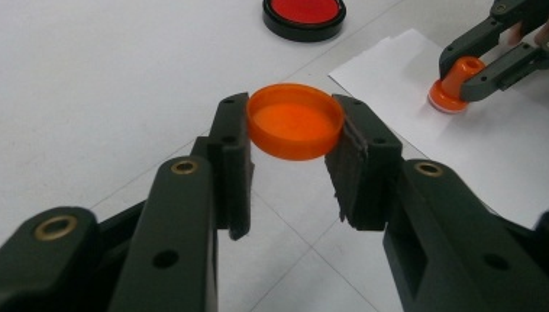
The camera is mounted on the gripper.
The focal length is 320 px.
What's the spatial distance between pixel x=446, y=23 and pixel x=171, y=199?
A) 1.12 m B) 0.58 m C) 0.30 m D) 2.14 m
C
Could you figure out which of pixel x=364, y=238 and pixel x=436, y=113 is farther away?
A) pixel x=436, y=113 B) pixel x=364, y=238
A
What's the spatial distance between pixel x=436, y=113 and pixel x=406, y=245?
A) 0.30 m B) 0.96 m C) 0.54 m D) 0.17 m
D
